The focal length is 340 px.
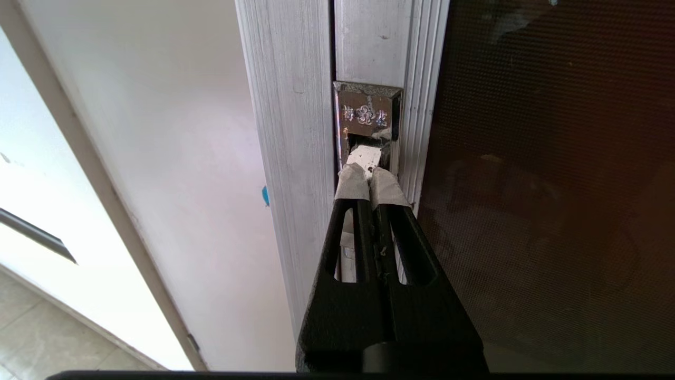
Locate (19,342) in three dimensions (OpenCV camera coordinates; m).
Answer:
(-1.498, 0.720, 1.605)

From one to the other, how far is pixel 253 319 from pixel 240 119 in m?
0.511

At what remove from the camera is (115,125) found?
60.1 centimetres

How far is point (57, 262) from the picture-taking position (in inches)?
50.92

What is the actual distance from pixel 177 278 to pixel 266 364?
0.322m

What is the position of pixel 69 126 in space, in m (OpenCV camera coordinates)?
(-0.524, -0.124, 0.663)

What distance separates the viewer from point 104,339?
5.242 ft

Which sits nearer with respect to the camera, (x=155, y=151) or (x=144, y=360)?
(x=155, y=151)

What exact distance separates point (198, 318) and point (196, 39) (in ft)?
2.633

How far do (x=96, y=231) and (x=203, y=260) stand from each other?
35.5 centimetres

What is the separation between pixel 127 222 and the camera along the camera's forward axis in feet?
2.626

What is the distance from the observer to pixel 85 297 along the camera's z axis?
1372 mm

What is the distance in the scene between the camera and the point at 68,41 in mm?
532

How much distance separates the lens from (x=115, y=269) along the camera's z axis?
0.965m

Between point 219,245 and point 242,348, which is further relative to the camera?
point 242,348

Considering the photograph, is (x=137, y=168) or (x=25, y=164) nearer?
(x=137, y=168)

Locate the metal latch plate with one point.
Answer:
[367, 113]

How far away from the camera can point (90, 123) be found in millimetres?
641
